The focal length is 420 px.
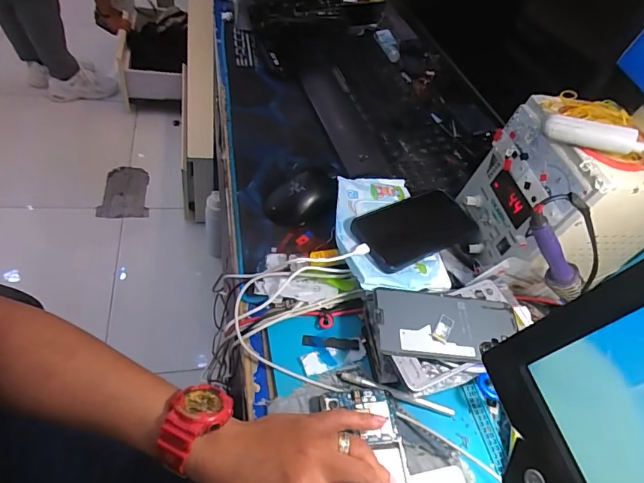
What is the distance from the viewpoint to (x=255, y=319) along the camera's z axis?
18.20 inches

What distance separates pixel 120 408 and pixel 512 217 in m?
0.45

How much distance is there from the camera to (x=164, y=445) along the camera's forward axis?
0.34m

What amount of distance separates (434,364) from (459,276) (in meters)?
0.15

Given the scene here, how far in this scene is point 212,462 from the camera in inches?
13.24

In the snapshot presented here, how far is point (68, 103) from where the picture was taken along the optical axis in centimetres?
181.7

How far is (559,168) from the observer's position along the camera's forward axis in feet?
1.38

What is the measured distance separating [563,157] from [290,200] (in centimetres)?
31.2

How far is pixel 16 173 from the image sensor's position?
173.0cm

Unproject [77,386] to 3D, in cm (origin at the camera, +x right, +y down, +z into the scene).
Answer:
(-20.9, 12.4, 36.2)

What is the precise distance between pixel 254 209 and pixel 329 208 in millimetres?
100

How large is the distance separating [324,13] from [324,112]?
0.730 ft

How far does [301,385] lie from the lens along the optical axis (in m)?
0.42

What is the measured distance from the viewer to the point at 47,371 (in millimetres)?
360

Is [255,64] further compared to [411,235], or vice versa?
[255,64]

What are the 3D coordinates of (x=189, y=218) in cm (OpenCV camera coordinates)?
(-48.4, -8.4, 154.2)

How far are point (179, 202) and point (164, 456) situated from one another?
5.904ft

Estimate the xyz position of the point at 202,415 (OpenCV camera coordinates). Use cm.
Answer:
(-9.9, 14.3, 34.8)

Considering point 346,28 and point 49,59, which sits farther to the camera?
point 49,59

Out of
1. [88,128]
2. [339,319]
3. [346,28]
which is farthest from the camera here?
[88,128]

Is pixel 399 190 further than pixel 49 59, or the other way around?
pixel 49 59

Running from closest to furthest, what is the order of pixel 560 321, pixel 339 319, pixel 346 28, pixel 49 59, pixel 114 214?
pixel 560 321 < pixel 339 319 < pixel 346 28 < pixel 114 214 < pixel 49 59

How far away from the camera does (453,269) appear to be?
53.8cm
